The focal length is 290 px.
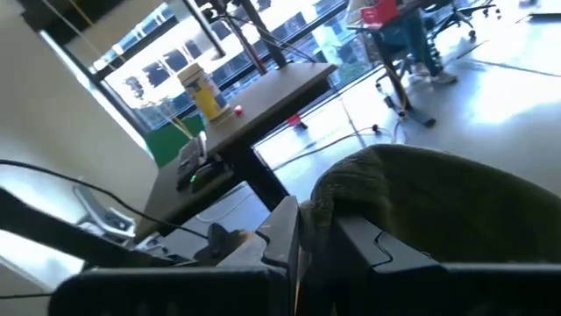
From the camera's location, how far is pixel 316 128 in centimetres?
322.3

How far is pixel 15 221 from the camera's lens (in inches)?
13.51

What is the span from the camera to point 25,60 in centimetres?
278.2

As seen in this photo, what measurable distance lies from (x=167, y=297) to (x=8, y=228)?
44.9cm

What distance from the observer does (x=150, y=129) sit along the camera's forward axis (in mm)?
3451

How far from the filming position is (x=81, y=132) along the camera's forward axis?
3.037 meters

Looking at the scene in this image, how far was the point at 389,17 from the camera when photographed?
193.3 cm

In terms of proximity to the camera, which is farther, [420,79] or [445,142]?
[420,79]

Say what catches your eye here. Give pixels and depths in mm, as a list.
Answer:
- grey-green hat [326, 204]: 90 mm

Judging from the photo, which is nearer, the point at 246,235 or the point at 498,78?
the point at 246,235

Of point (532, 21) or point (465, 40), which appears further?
point (465, 40)

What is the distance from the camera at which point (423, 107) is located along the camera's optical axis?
7.841ft

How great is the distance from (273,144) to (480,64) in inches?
88.15

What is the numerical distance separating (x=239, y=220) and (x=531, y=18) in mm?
3168

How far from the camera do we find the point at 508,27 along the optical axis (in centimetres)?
263.0

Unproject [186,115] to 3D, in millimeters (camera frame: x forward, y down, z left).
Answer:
(3420, -547, 1218)

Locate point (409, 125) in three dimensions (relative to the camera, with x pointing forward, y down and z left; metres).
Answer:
(2.305, -0.291, -0.991)

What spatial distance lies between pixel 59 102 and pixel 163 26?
133.3cm
